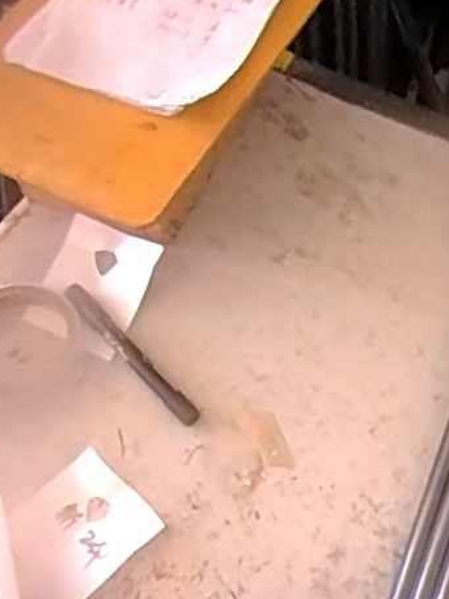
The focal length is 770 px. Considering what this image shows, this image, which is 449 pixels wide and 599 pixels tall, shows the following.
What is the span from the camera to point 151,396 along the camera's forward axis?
0.530 m

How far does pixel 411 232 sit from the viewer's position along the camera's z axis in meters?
0.586

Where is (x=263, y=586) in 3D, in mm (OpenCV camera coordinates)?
(25, 179, 463)

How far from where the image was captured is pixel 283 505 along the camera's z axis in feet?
1.603

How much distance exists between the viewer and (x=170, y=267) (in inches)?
23.21

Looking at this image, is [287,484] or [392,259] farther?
[392,259]

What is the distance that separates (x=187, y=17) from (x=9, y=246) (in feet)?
0.708

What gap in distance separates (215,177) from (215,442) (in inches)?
8.72

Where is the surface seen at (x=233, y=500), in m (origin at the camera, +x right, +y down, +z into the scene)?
(0.006, 0.132, 0.493)

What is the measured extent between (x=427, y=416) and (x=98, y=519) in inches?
8.97

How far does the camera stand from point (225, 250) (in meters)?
0.592

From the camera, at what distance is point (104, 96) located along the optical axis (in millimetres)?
524

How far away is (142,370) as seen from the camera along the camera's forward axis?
1.769ft

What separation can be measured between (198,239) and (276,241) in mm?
61

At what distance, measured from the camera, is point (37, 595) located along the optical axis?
18.62 inches

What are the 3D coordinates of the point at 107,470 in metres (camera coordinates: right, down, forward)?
(-0.075, 0.113, 0.504)

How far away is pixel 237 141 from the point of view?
640 mm

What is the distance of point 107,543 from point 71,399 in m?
0.105

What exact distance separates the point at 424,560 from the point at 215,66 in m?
0.345
